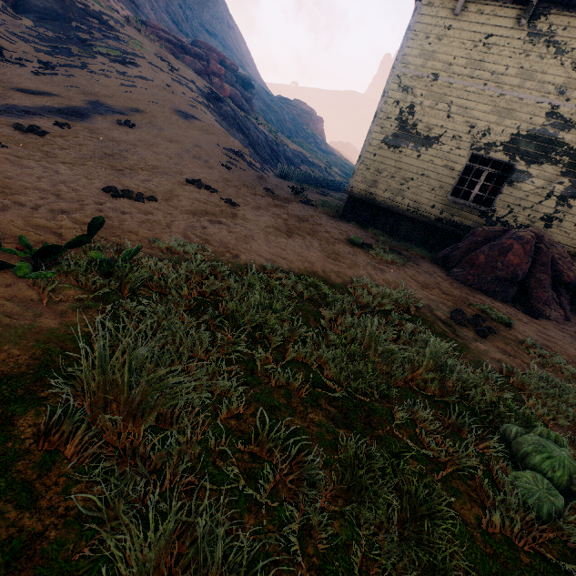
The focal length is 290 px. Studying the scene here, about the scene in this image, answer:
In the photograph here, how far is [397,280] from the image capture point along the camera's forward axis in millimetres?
5464

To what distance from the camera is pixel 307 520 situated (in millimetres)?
1210

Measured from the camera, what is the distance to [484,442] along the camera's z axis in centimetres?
204

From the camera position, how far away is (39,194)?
3527 mm

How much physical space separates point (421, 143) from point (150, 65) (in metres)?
16.5

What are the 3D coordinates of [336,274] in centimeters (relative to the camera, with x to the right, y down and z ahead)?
(77, -22, 461)

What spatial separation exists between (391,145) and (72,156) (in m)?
9.28

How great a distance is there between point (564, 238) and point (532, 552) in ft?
35.2

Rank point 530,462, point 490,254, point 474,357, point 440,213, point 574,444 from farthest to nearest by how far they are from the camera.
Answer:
point 440,213
point 490,254
point 474,357
point 574,444
point 530,462

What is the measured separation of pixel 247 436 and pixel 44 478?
802 millimetres

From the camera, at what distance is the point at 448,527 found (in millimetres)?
1393

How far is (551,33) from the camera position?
25.8ft

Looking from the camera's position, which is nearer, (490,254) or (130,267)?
(130,267)

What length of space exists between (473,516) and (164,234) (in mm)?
3844

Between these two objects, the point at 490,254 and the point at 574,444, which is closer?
the point at 574,444

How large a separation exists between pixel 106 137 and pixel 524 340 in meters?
11.1

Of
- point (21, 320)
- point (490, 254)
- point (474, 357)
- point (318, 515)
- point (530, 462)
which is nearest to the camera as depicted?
point (318, 515)

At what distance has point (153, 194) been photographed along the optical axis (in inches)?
213

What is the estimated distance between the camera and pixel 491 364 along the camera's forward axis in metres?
3.35

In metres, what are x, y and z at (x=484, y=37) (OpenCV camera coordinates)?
(5.72, -7.29, 8.44)

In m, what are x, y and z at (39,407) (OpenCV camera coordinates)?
(-1.07, 0.51, 1.26)

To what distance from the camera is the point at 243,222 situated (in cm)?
570

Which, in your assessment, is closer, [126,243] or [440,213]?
[126,243]
